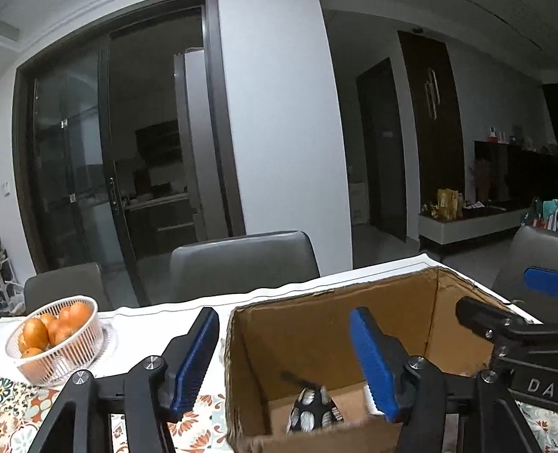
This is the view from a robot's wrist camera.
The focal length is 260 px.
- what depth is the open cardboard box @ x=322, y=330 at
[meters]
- Estimated at 0.246 m.
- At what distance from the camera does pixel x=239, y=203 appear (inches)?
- Pixel x=239, y=203 sits about 53.7 in away.
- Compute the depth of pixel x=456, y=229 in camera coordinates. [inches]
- 77.5 in, roughly.
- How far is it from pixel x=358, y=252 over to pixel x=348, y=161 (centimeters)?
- My estimate is 151.4 cm.
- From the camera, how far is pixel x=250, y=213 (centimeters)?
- Maybe 137.1 cm.
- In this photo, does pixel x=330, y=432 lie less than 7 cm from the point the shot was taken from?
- No.
